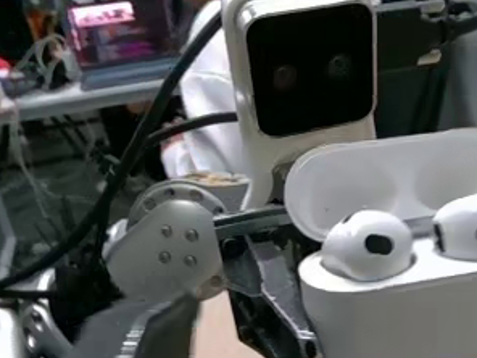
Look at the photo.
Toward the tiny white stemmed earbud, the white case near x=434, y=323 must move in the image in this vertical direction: up.
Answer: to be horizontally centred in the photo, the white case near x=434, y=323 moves left.
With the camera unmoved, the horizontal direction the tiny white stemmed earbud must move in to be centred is left.
